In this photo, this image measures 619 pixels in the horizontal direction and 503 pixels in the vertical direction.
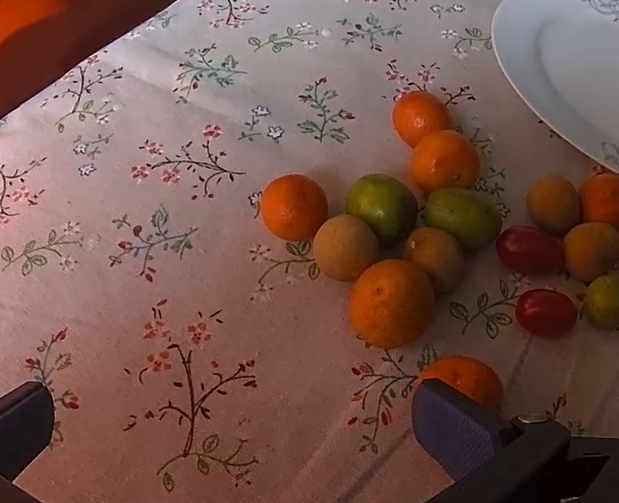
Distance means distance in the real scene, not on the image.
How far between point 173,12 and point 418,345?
0.281 m

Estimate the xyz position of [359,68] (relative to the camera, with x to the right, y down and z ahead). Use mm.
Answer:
(32, -110, 322)

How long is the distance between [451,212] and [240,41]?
191mm

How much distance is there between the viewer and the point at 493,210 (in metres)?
0.237

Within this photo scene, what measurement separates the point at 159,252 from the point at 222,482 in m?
0.111

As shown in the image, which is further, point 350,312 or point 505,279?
point 505,279

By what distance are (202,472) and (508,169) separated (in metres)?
0.208

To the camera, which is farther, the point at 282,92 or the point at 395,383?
the point at 282,92

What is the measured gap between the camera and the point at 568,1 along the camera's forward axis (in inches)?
13.46

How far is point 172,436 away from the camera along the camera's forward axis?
20.1 centimetres

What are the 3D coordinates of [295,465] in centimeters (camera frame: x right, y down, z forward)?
(-0.4, 7.9, 19.5)

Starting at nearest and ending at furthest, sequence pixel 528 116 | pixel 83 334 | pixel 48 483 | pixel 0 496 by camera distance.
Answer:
pixel 0 496, pixel 48 483, pixel 83 334, pixel 528 116

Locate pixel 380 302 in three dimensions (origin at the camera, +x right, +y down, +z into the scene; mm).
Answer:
(27, 19, 205)

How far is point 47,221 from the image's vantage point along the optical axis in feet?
0.856

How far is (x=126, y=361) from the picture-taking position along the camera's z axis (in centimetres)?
21.9

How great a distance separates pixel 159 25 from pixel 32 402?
30.4cm

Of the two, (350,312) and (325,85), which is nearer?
(350,312)

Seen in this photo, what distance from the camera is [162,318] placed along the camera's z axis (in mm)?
231

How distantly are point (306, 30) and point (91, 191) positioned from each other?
17.7 cm

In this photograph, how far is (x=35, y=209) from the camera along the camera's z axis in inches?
10.50

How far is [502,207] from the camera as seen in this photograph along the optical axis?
0.864 ft

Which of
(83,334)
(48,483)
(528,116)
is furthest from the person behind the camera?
(528,116)

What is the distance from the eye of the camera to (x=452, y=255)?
0.735 feet
